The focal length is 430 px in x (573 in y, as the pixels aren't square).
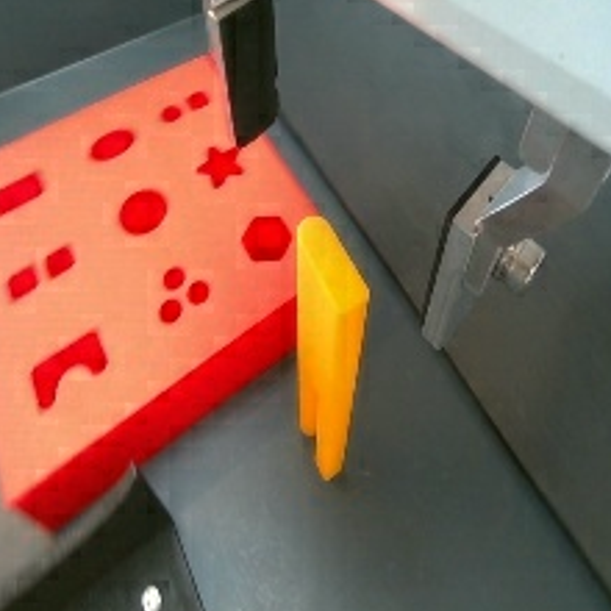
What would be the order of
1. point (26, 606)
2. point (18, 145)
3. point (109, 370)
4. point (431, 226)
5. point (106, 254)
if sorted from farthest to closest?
1. point (18, 145)
2. point (431, 226)
3. point (106, 254)
4. point (109, 370)
5. point (26, 606)

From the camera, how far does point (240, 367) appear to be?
0.983 ft

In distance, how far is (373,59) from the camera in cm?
36.9

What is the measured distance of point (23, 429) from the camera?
0.827ft

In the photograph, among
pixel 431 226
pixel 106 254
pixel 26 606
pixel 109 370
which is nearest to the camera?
pixel 26 606

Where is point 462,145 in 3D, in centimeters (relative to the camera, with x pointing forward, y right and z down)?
(31.6, 11.7, -8.9)

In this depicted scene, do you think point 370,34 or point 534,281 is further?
point 370,34

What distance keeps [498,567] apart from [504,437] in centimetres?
6.2

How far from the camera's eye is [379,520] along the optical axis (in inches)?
10.90

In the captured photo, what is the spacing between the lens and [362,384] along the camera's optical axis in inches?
12.52

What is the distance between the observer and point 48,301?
29.0 cm

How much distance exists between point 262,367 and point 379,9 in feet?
0.820

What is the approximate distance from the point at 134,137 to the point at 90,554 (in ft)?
0.797

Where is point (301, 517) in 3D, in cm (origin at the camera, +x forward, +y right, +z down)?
(27.8, -0.2, 10.2)

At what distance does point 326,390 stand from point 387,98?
0.226 metres

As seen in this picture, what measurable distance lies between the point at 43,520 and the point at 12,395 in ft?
0.193

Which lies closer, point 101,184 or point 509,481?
point 509,481

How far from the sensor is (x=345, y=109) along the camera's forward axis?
387 millimetres

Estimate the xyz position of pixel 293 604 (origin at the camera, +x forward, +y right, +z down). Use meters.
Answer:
(0.258, -0.007, 0.132)

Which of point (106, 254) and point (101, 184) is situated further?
point (101, 184)

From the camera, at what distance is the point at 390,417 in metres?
0.307

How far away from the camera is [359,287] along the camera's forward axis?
0.169 m

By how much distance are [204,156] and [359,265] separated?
14.4cm
